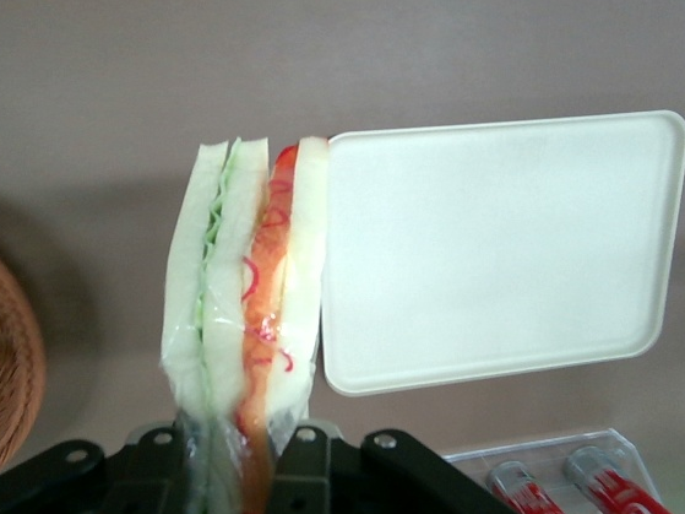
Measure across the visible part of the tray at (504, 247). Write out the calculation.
Physical size ≈ 27.3 cm
Edge pixels: (497, 123), (514, 373)
Size in pixels = sqrt((514 - 497)^2 + (373 - 123)^2) = 251 px
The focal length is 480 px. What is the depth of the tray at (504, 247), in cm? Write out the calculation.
Distance = focal length * physical size / size in pixels = 480 * 27.3 / 251 = 52.2 cm
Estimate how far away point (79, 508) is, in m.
0.102
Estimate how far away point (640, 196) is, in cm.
49.3
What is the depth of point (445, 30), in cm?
42.8
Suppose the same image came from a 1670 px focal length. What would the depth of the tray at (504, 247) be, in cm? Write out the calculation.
Distance = focal length * physical size / size in pixels = 1670 * 27.3 / 251 = 181.6 cm
